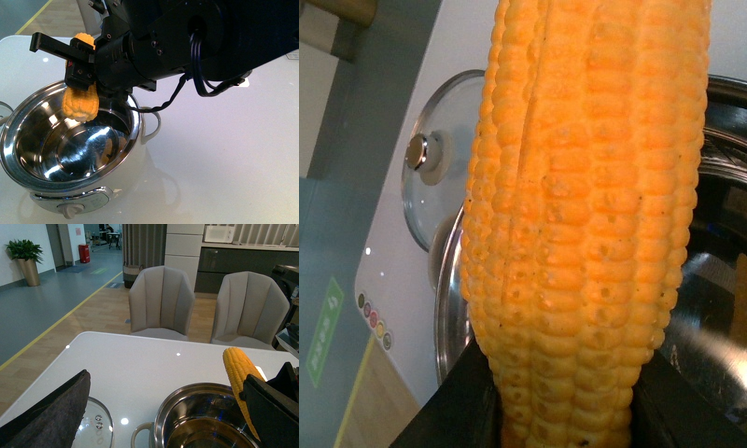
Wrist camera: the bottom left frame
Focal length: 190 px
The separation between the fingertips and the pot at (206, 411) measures 0.346 metres.
